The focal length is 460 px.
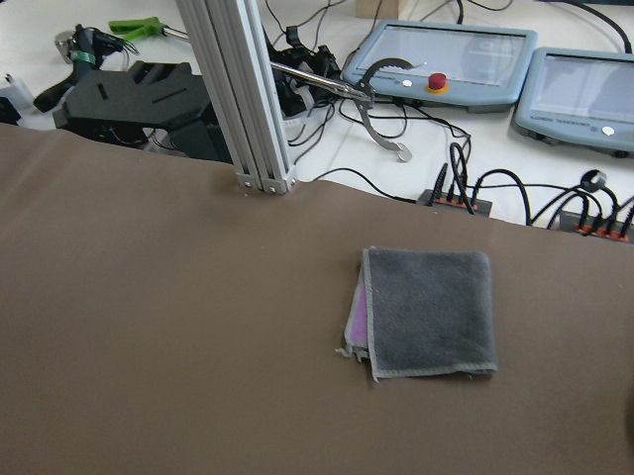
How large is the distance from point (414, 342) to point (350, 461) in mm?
113

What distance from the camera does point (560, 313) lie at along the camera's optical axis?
1.361 ft

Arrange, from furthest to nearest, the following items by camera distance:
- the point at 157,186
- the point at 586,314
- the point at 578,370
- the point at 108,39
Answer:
the point at 108,39 → the point at 157,186 → the point at 586,314 → the point at 578,370

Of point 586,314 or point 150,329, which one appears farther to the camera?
point 150,329

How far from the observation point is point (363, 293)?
44.7 cm

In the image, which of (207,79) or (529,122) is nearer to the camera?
(207,79)

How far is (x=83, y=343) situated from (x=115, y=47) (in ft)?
2.23

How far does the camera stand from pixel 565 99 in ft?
2.30

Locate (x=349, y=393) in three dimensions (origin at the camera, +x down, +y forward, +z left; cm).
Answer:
(13.6, 39.5, -2.7)

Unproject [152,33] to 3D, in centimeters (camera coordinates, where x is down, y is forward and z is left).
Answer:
(-46.8, 105.5, 38.3)

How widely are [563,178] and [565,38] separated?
34.3 centimetres

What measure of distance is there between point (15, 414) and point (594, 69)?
90.3 centimetres

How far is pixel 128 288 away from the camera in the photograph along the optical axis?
494mm

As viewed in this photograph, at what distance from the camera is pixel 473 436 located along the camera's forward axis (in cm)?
36.2

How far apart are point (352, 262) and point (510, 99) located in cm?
42.8

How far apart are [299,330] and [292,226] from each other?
0.423ft

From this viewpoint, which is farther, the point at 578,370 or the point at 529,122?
the point at 529,122

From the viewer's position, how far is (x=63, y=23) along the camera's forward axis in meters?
1.18

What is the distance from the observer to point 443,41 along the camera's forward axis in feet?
2.75

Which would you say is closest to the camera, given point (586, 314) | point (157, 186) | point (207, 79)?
point (586, 314)

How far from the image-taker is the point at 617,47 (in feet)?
2.55

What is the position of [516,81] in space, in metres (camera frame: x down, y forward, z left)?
(-0.247, 0.730, -0.316)

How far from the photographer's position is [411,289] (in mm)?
439
